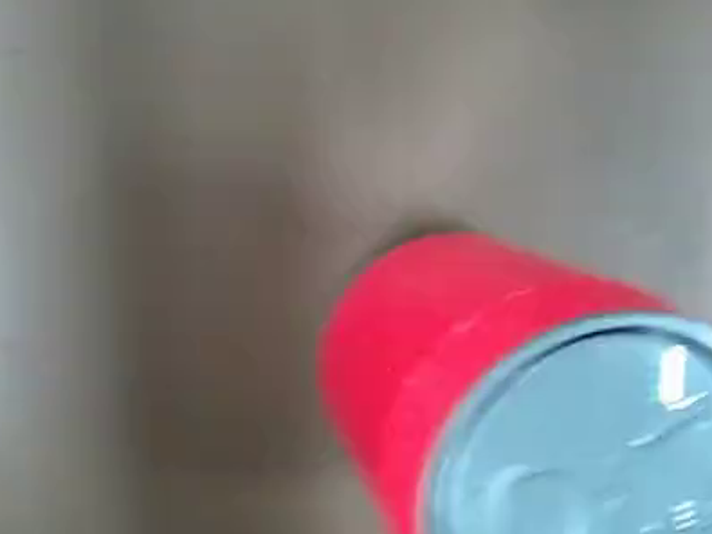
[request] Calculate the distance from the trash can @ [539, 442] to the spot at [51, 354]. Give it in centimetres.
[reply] 31.7
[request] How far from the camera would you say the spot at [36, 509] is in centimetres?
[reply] 46.1
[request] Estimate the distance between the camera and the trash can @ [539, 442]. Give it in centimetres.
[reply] 30.4
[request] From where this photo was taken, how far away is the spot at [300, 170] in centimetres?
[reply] 46.6
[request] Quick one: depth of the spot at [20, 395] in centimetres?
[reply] 44.6
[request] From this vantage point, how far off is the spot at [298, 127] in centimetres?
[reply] 46.1
